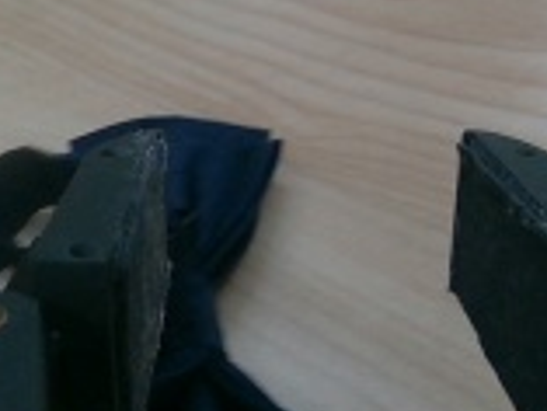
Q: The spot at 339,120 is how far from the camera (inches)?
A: Approx. 7 in
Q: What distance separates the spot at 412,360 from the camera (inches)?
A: Approx. 6 in
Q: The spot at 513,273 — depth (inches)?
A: Approx. 3 in
